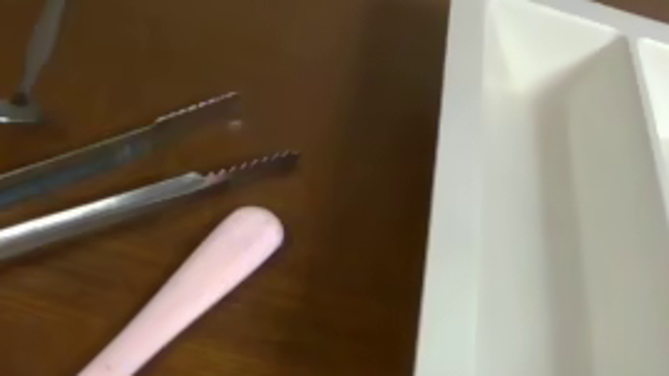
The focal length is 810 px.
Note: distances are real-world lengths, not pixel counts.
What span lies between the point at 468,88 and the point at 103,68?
16.1 cm

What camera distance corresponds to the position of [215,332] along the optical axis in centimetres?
27.8

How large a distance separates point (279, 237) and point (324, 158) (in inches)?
2.21

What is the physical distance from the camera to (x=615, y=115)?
359 mm

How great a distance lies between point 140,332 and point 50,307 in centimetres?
3.2

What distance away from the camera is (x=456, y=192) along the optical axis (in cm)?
27.1

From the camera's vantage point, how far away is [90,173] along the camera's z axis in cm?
31.3

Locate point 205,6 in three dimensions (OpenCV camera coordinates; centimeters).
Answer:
(-6.6, -9.3, 40.9)

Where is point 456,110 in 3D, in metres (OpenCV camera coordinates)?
(0.046, -0.029, 0.304)

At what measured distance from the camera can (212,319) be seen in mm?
281

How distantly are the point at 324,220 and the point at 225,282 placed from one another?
0.056 metres

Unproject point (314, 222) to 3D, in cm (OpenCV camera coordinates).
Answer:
(-0.8, 1.3, 32.3)

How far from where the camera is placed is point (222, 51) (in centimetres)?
38.6

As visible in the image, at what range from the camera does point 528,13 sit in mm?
386

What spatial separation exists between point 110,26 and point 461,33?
16.4 centimetres

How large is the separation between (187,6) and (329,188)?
0.134 metres

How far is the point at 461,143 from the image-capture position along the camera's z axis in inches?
11.47

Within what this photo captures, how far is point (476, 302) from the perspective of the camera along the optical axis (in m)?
0.238
